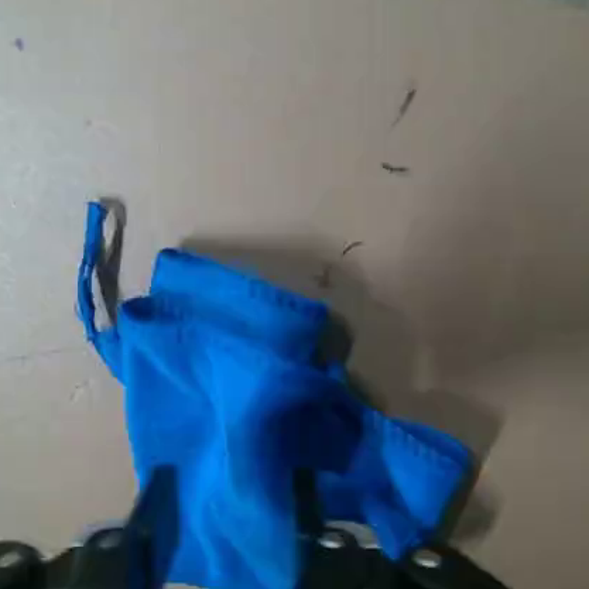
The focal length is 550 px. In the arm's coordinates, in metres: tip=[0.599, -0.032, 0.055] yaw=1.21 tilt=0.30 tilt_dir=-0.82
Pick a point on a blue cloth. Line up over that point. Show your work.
Blue cloth: pixel (230, 403)
Where the gripper would land: (236, 489)
Offset right in the picture ≈ -0.002 m
Offset up in the picture ≈ 0.023 m
Picture right, in the arm's axes = (cos(yaw), sin(yaw)) = (cos(1.21), sin(1.21)) = (0.353, 0.936)
Picture up, in the arm's axes = (-sin(yaw), cos(yaw)) = (-0.936, 0.353)
Move = offset right × picture right + offset up × picture up = -0.002 × (0.353, 0.936) + 0.023 × (-0.936, 0.353) = (-0.022, 0.006) m
Target = tip + move = (0.599, -0.032) + (-0.022, 0.006) = (0.577, -0.026) m
Length of the move = √((-0.022)² + 0.006²) = 0.023 m
Lined up before moving (within 0.02 m)? 0.023 ≥ 0.02, so no
